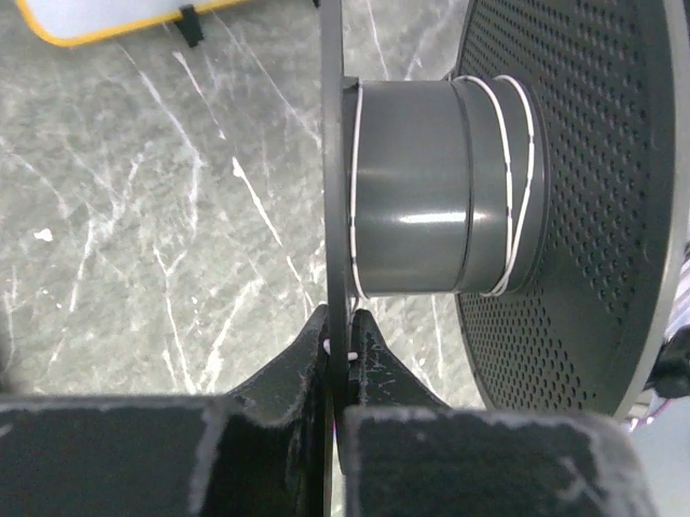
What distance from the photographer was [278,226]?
0.489 metres

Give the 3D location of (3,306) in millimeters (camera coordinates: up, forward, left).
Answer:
(-40, 398, 284)

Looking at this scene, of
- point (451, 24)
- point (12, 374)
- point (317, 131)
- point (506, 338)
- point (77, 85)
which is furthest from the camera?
point (451, 24)

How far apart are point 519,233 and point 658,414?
742 millimetres

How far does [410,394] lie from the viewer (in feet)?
0.262

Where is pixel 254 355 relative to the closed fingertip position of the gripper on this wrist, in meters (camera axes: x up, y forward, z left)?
(-0.080, 0.323, 0.091)

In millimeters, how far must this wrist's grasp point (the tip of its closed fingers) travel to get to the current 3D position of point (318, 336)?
36

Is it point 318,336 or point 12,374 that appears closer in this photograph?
point 318,336

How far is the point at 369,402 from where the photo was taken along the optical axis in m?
0.077

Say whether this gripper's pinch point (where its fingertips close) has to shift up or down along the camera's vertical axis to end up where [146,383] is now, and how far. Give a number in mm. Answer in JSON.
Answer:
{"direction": "down", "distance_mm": 97}

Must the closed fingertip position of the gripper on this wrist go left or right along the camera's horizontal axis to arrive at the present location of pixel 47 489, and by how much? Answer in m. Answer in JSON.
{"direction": "left", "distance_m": 0.021}

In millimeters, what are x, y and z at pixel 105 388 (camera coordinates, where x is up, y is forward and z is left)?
(-116, 423, 213)

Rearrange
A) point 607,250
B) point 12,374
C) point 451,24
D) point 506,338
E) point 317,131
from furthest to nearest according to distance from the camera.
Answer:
point 451,24 > point 317,131 > point 12,374 > point 506,338 > point 607,250

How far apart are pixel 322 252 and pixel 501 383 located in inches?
13.80

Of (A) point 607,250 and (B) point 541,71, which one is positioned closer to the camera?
(A) point 607,250

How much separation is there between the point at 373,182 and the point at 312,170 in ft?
1.259

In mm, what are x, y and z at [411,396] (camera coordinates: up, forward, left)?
(-24, 79, -11)

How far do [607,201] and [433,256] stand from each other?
51 mm

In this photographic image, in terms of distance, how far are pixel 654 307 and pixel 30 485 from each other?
0.345 feet

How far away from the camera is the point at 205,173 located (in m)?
0.464

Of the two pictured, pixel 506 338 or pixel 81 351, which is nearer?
pixel 506 338

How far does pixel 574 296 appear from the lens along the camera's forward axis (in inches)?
4.86

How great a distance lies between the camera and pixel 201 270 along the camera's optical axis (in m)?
0.458

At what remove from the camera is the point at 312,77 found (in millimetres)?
511

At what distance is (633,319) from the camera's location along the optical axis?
10.0 centimetres

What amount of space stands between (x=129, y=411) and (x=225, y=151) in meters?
0.465

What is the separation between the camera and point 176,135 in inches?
17.93
